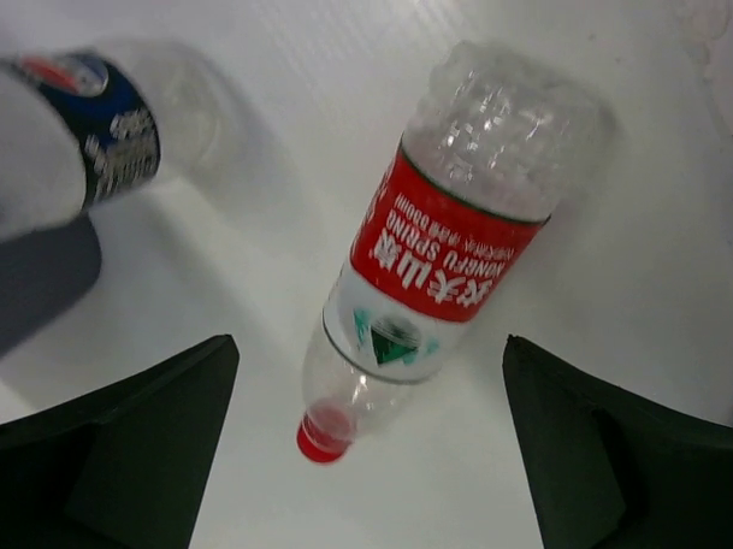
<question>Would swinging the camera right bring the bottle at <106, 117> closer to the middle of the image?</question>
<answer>no</answer>
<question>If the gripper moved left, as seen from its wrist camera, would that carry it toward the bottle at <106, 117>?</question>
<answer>yes</answer>
